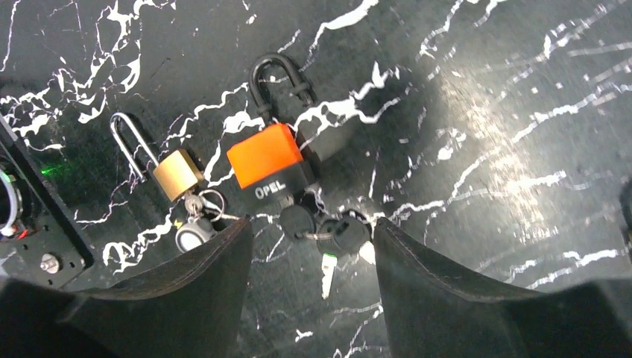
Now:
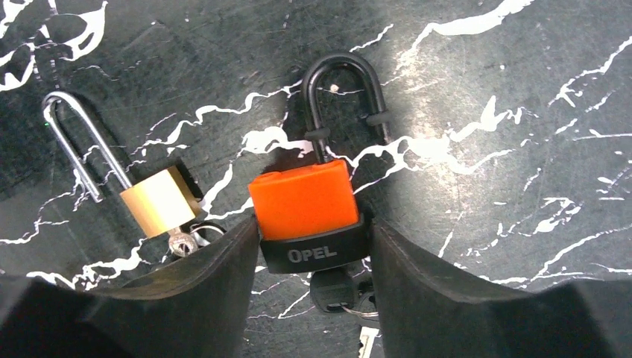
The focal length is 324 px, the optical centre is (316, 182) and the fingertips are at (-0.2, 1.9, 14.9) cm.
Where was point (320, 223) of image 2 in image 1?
[272, 166]
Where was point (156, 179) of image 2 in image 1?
[171, 157]
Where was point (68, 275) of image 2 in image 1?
[129, 243]
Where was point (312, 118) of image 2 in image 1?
[255, 99]
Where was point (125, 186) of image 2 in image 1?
[156, 167]
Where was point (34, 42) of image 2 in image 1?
[105, 86]
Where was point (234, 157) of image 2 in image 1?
[220, 138]
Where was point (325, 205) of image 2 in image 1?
[270, 154]
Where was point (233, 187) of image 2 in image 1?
[222, 159]
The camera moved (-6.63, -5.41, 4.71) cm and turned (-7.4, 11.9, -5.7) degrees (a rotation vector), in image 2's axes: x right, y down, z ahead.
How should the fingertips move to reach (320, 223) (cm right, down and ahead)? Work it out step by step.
Same point in image 1: (272, 166)
Lens distortion: small
Without the rotation = (272, 166) rotated by (7.4, -11.9, 5.7) degrees = (203, 113)
Parallax in x = 203 - 320 = -117 px
Pixels from centre = 203 - 316 = -113 px
Depth = (focal length · move right - pixels from centre · move ahead) / parallax = (324 · (-6.63) - (-113) · 4.71) / (-117) = (-2148.12 - (-532.23)) / (-117) = -1615.89 / (-117) = 13.8 cm
Right of the camera = (x - centre x) · depth / focal length = (320 - 316) · 13.8 / 324 = 0.2 cm
Down from the camera = (y - centre y) · depth / focal length = (223 - 182) · 13.8 / 324 = 1.7 cm
From the fingertips = (right, down, depth) - fingertips = (0.2, 1.7, 13.8) - (-0.2, 1.9, 14.9) = (0.4, -0.2, -1.1) cm
Between the fingers? yes
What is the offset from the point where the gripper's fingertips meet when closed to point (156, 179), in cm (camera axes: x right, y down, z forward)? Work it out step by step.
Same point in image 1: (171, 157)
Lens distortion: small
Without the rotation = (171, 157) rotated by (7.4, -11.9, 5.7) degrees = (82, 88)
Parallax in y = 88 - 179 = -91 px
Pixels from centre = 88 - 182 = -94 px
Depth = (focal length · move down - pixels from centre · move ahead) / parallax = (324 · (-5.41) - (-94) · 4.71) / (-91) = (-1752.84 - (-442.74)) / (-91) = -1310.1 / (-91) = 14.4 cm
Right of the camera = (x - centre x) · depth / focal length = (156 - 316) · 14.4 / 324 = -7.1 cm
Down from the camera = (y - centre y) · depth / focal length = (179 - 182) · 14.4 / 324 = -0.1 cm
From the fingertips = (right, down, depth) - fingertips = (-7.1, -0.1, 14.4) - (-0.2, 1.9, 14.9) = (-6.9, -2.0, -0.5) cm
Between the fingers? no
